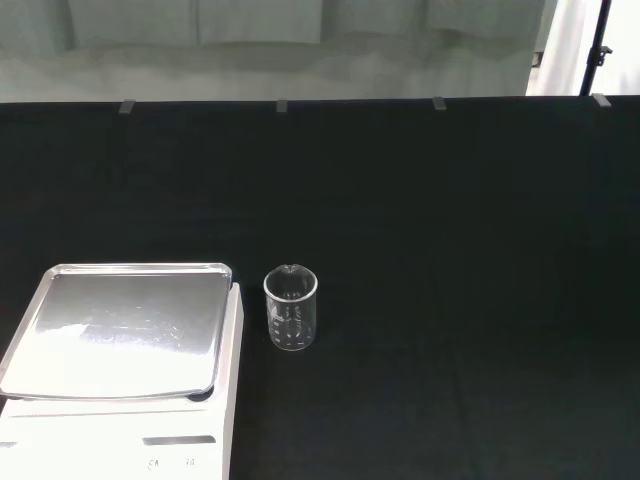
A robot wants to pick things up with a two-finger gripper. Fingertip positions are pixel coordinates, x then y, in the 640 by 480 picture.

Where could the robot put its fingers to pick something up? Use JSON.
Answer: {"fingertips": [[255, 300], [327, 297]]}

